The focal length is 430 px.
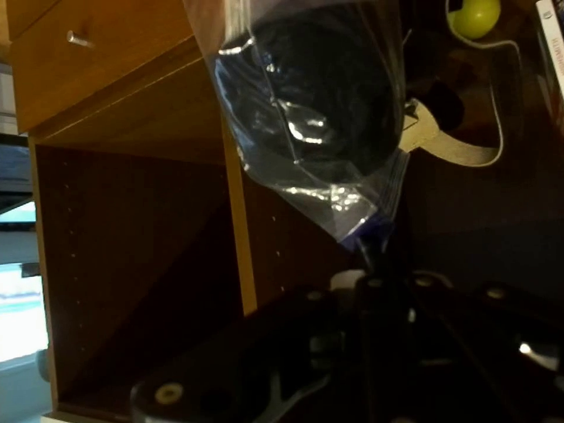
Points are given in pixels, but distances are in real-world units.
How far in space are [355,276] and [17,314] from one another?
3.346 metres

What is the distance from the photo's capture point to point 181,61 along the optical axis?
40.9 centimetres

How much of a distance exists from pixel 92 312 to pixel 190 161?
30.7 cm

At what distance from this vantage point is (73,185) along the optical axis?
62.6 cm

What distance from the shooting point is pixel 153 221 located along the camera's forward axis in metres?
0.724

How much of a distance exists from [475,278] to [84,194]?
21.53 inches

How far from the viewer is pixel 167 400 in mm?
83

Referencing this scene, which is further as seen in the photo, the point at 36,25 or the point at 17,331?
the point at 17,331

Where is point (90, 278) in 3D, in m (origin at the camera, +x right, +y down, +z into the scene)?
(-0.273, 0.096, 0.627)

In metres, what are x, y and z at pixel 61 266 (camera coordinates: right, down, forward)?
(-0.299, 0.075, 0.599)

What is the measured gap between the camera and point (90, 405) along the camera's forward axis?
21.52 inches

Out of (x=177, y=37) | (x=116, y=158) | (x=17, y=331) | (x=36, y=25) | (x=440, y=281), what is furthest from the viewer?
(x=17, y=331)

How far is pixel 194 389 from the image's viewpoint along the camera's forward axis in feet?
0.282

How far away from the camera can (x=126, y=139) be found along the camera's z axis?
620mm

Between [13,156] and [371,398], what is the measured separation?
10.196ft

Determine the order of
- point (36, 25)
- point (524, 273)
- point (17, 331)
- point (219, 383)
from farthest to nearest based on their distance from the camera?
1. point (17, 331)
2. point (36, 25)
3. point (524, 273)
4. point (219, 383)

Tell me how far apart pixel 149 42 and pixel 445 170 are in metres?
0.376

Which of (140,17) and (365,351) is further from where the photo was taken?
(140,17)

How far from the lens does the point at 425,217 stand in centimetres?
56.4

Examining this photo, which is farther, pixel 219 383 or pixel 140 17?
pixel 140 17

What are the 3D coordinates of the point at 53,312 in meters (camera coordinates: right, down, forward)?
(-0.300, 0.133, 0.578)

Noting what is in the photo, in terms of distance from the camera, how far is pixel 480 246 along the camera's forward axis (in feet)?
1.695

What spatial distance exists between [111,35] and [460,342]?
18.14 inches
